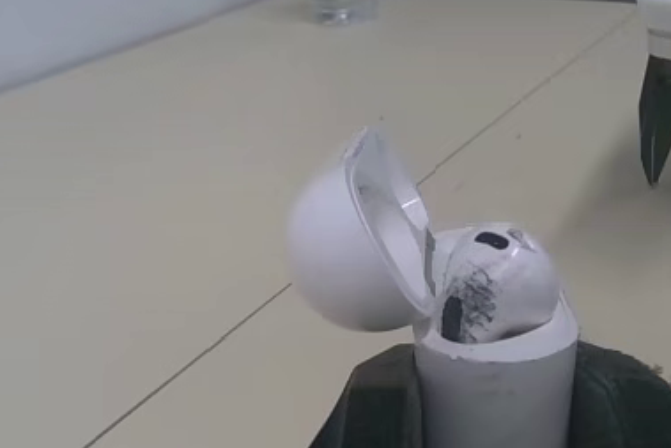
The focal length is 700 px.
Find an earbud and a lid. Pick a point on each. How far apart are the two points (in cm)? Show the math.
Earbud: pixel (500, 282), depth ≈ 7.8 cm
Lid: pixel (358, 238), depth ≈ 7.6 cm
Offset in the image plane ≈ 1.6 cm
Depth offset = 7.8 - 7.6 = 0.2 cm
Total distance = √(offset in the image plane² + depth offset²) = √(1.6² + 0.2²) = 1.6 cm
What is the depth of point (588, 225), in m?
0.328
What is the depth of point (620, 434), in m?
0.069
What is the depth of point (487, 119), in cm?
44.9
